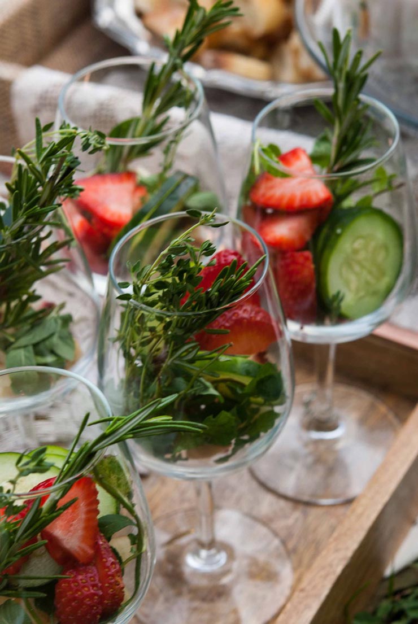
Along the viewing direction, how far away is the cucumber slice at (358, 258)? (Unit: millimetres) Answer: 593 mm
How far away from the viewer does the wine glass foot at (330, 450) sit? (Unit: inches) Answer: 27.5 in
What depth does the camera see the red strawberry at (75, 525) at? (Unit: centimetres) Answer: 46.2 cm
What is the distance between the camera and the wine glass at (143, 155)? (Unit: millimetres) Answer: 629 mm
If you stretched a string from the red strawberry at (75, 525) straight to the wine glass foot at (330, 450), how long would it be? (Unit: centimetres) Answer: 26.1 cm
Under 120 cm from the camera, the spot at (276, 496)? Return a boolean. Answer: true
